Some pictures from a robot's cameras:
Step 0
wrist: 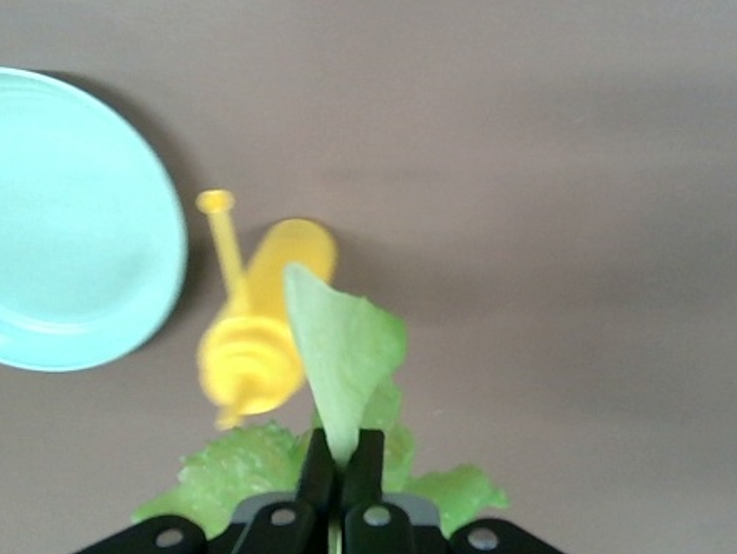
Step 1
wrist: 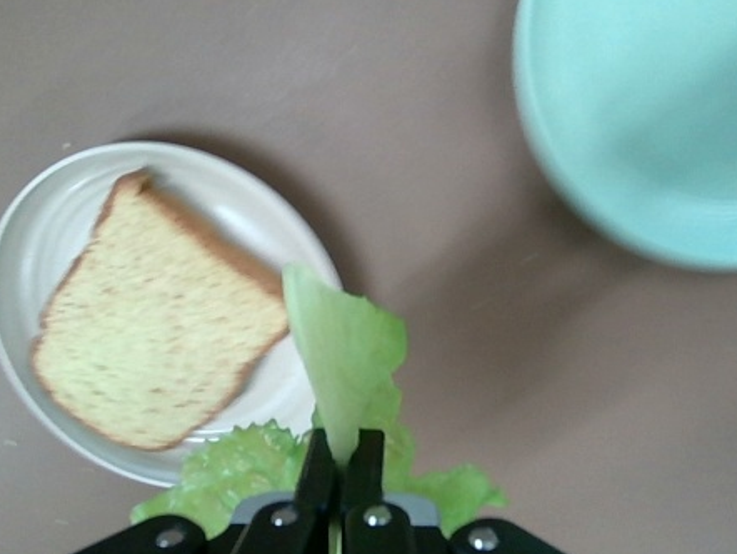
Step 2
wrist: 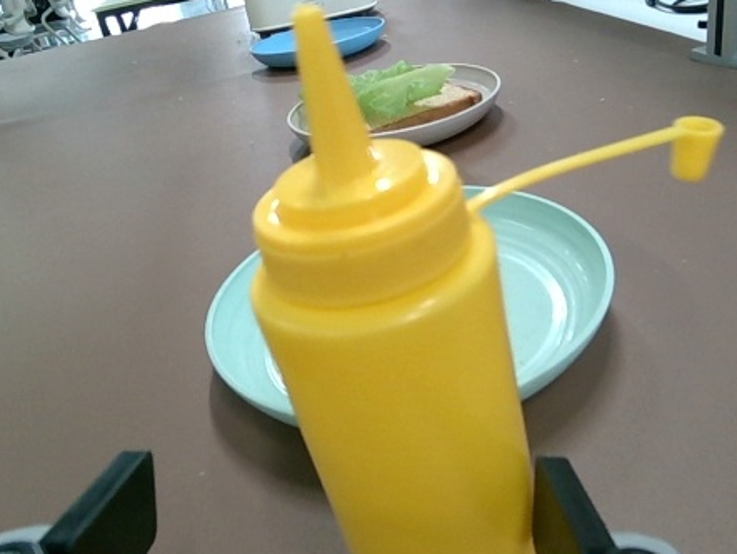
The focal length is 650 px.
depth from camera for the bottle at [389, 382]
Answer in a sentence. In camera coordinates, the bottle at [389, 382] has a depth of 10.5 centimetres.
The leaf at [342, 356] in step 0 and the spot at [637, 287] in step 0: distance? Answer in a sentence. In the real scene, the leaf at [342, 356] in step 0 and the spot at [637, 287] in step 0 are separated by 32.1 centimetres, point to point.
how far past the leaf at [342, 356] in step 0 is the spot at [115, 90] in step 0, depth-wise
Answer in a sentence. From the viewpoint, the spot at [115, 90] in step 0 is farther than the leaf at [342, 356] in step 0 by approximately 23.3 centimetres.
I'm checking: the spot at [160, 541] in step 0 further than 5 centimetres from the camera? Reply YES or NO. YES
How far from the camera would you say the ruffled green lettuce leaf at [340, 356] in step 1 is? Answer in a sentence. The camera sees the ruffled green lettuce leaf at [340, 356] in step 1 at a depth of 15.9 centimetres.
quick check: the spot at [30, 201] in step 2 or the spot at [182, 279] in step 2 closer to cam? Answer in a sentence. When the spot at [30, 201] in step 2 and the spot at [182, 279] in step 2 are compared by distance to the camera, the closer is the spot at [182, 279] in step 2.
